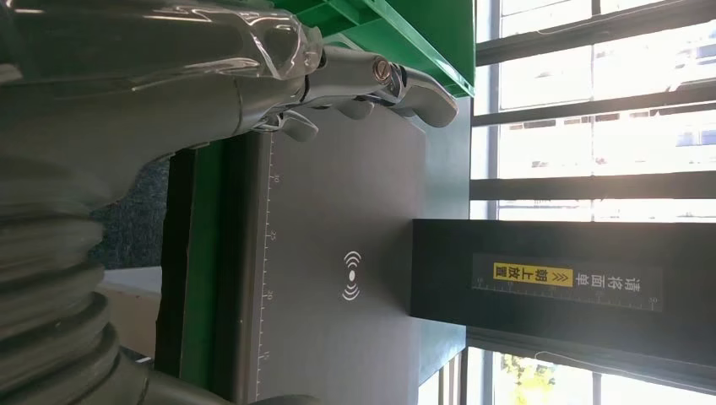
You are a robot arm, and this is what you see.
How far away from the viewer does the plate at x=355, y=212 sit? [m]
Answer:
Roughly 0.375 meters.
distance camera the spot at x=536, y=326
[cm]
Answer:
38.8 centimeters or so.
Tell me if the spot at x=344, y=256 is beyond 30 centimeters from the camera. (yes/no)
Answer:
yes
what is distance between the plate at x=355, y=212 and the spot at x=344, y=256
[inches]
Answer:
My estimate is 1.9 inches.
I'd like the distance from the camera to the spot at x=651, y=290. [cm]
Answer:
It's 33.7 centimeters away.
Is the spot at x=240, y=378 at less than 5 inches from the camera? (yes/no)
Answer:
no
